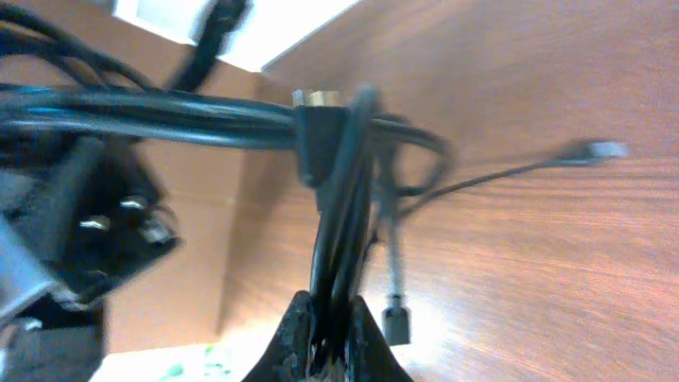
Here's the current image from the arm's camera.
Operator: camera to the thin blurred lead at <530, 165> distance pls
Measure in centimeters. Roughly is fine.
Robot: 37 centimeters
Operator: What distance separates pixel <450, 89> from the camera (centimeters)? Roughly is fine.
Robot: 48 centimeters
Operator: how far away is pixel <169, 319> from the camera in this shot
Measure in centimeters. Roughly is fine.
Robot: 93 centimeters
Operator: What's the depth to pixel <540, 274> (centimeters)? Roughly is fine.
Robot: 35 centimeters
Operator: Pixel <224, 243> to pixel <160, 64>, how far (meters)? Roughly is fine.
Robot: 0.52 meters
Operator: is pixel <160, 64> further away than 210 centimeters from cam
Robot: no
